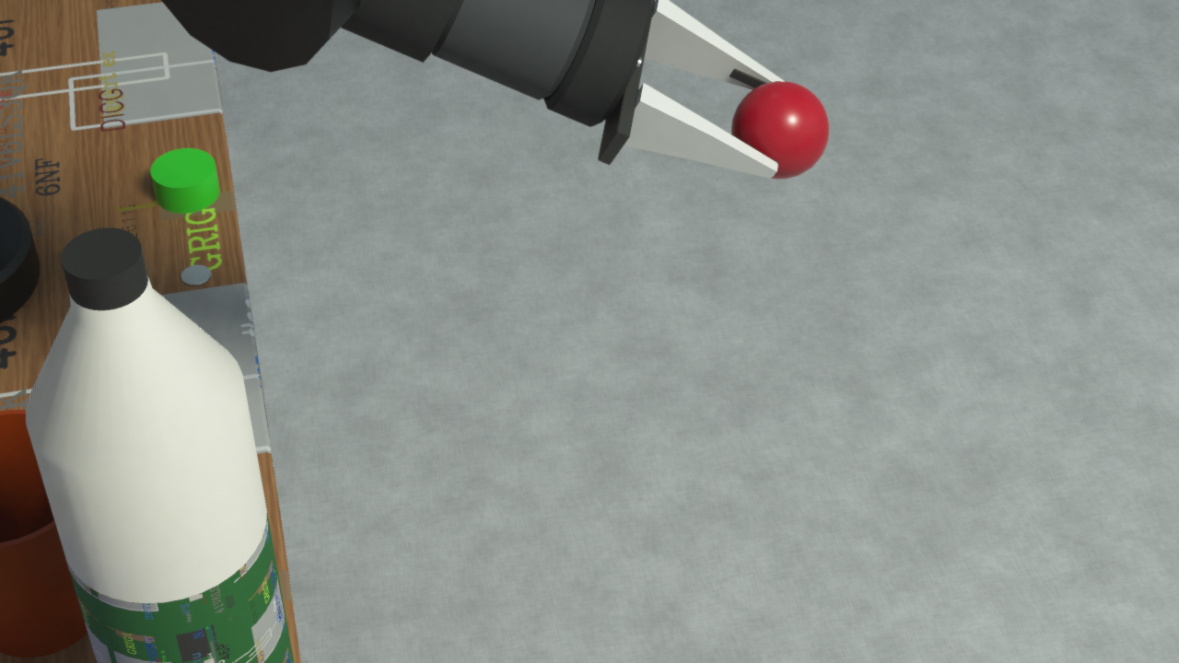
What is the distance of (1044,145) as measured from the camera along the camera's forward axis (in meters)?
2.424

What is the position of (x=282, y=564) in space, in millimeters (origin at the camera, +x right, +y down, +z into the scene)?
(-164, 125, 997)

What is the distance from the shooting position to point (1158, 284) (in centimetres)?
222.7

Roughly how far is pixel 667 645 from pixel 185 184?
2.717 feet

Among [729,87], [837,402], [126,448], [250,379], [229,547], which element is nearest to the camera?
[126,448]

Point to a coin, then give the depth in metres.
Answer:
(195, 275), 1.163 metres

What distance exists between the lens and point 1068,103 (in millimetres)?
2490

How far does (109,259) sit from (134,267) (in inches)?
0.41

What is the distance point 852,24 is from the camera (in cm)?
262.6

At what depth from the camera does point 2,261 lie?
1123 millimetres

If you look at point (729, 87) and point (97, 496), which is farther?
point (729, 87)

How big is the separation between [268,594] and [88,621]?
0.078 meters

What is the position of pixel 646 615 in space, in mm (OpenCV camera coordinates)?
(57, 284, 1865)

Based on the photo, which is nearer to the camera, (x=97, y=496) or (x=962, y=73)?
(x=97, y=496)

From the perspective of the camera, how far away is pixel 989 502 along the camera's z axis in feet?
6.480

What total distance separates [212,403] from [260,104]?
1.800m

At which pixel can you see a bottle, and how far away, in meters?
(153, 472), 0.730 meters

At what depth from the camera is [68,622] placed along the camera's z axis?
37.13 inches

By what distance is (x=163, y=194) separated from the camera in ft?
3.949
